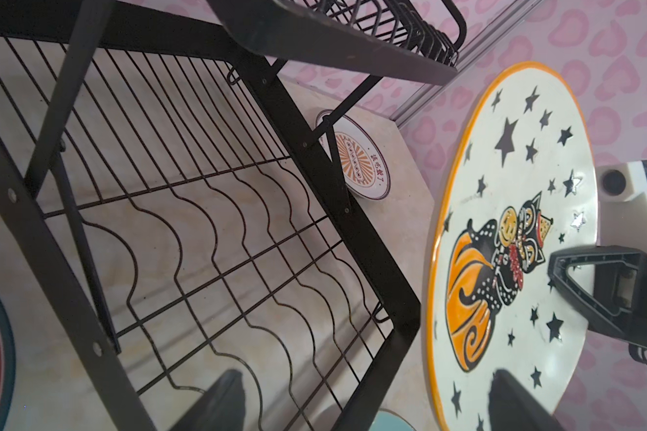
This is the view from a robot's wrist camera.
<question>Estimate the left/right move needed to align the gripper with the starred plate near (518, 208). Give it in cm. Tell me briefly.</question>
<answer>Around 9.9 centimetres right.</answer>
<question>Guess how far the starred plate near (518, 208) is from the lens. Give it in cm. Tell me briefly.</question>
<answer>The starred plate near (518, 208) sits about 20.7 centimetres away.</answer>
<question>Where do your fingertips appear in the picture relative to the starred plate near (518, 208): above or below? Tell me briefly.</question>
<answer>The fingertips appear below the starred plate near (518, 208) in the picture.</answer>
